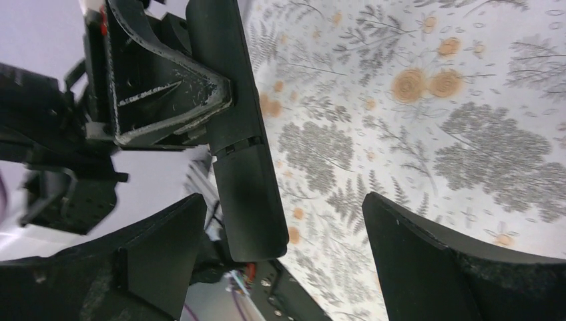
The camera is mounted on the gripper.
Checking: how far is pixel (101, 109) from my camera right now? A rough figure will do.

Approx. 0.18m.

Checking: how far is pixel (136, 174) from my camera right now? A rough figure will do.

Approx. 0.69m.

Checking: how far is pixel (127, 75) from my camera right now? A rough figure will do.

Approx. 0.18m.

